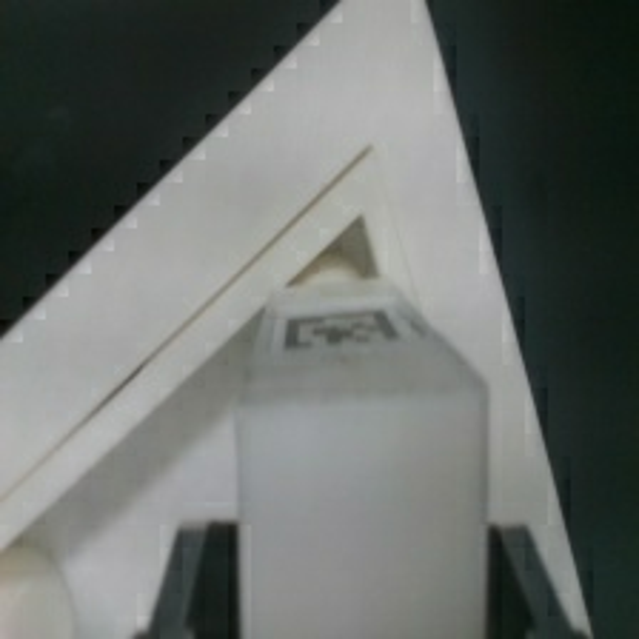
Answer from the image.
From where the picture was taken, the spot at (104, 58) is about 13.5 cm away.
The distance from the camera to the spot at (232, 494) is 14.9 cm.
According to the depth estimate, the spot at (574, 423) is 15.2 cm from the camera.
